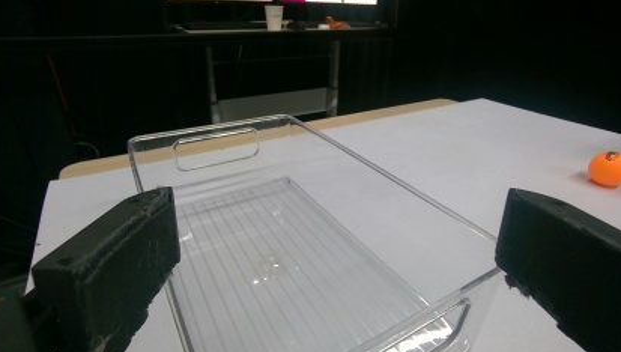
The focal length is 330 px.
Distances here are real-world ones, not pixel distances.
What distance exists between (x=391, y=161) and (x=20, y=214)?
1213mm

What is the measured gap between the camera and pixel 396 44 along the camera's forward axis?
4.647ft

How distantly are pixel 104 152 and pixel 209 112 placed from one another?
20.99 inches

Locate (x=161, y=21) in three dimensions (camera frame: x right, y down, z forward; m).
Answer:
(-0.590, -0.611, 1.285)

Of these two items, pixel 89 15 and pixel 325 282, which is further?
pixel 89 15

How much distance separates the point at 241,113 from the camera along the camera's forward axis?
1922 mm

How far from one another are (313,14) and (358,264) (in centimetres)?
186.1

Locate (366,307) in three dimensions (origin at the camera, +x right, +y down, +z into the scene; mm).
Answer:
(40, 94, 232)

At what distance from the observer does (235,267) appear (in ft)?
0.86

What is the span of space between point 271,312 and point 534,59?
0.91 meters

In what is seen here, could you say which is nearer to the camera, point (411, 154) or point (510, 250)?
point (510, 250)

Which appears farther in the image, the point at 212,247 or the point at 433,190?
the point at 433,190

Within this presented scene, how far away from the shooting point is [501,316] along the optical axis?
0.23 meters

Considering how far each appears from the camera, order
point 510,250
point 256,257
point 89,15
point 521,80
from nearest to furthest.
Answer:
point 510,250, point 256,257, point 521,80, point 89,15

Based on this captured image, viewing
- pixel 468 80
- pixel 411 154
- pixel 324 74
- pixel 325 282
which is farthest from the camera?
pixel 324 74

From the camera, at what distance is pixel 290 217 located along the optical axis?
0.33m

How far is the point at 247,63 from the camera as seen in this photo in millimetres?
1864

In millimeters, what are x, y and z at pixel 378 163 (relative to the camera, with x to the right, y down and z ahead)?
(94, -18, 454)

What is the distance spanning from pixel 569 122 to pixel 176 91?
1264 mm

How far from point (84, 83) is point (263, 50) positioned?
94.1 cm

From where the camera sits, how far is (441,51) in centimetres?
113.2

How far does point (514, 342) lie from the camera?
0.21 m

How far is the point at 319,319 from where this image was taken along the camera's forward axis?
0.22 m
